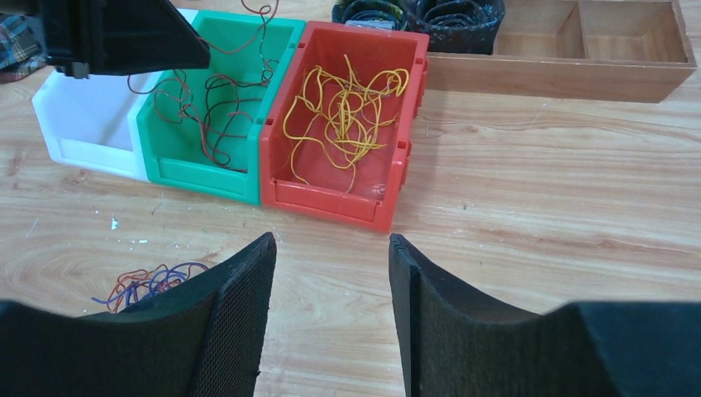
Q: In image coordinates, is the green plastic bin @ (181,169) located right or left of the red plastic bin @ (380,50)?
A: left
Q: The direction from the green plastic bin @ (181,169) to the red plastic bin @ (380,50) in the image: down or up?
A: up
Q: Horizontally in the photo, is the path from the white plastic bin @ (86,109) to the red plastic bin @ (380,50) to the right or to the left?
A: right
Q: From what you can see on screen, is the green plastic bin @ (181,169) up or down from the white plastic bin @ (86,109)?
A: down
